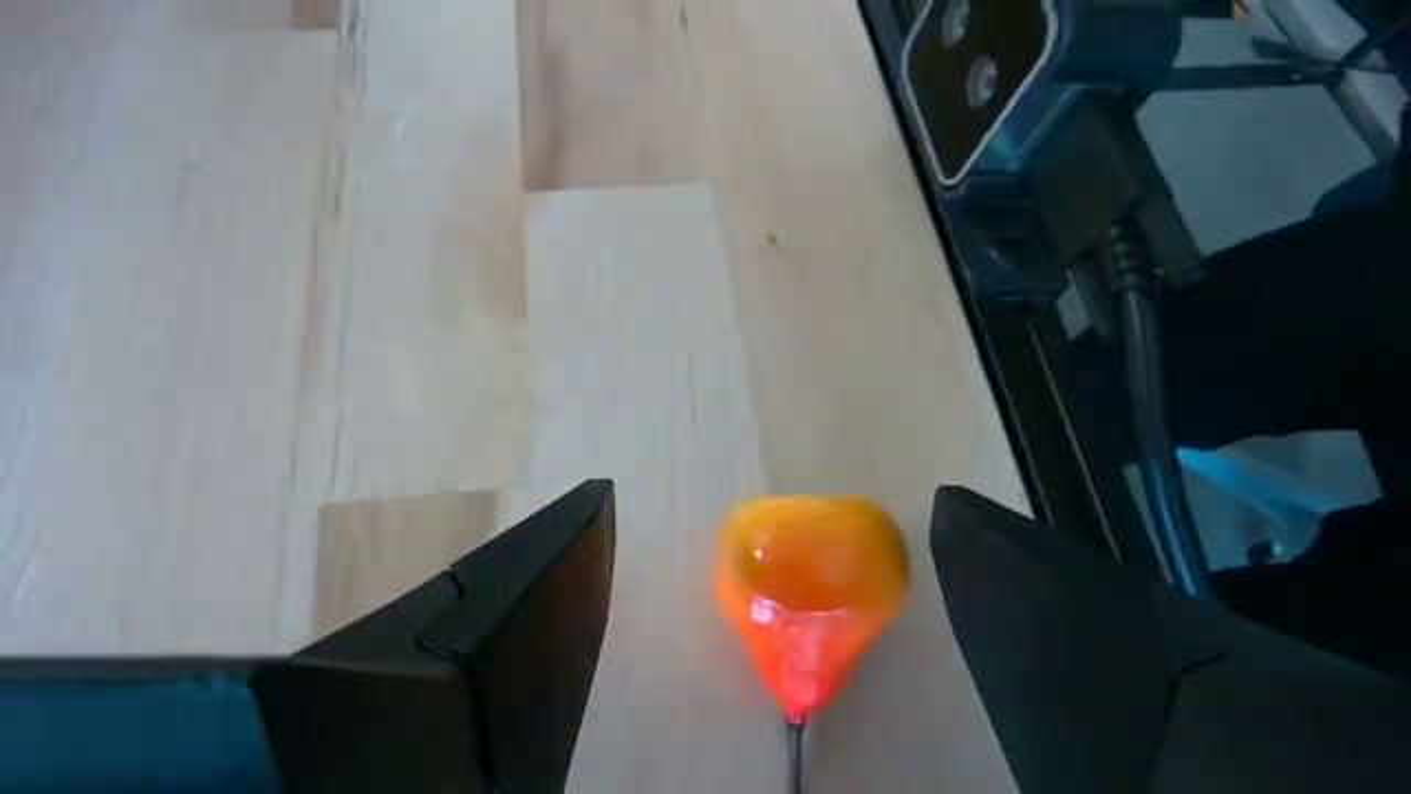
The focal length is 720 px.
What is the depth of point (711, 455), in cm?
13.9
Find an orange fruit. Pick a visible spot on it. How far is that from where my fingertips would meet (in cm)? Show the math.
Where the fingertips would meet: at (776, 528), depth ≈ 11.0 cm
Orange fruit: at (810, 578), depth ≈ 10.5 cm
Forward = object depth - fingertip depth = 10.5 - 11.0 = -0.5 cm
Right of the fingertips ≈ 0.5 cm
Down from the fingertips ≈ 0.7 cm
Total distance = √(forward² + right² + down²) = √((-0.5)² + 0.5² + 0.7²) = 1.0 cm
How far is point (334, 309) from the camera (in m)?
0.15
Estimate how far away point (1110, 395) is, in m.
0.14
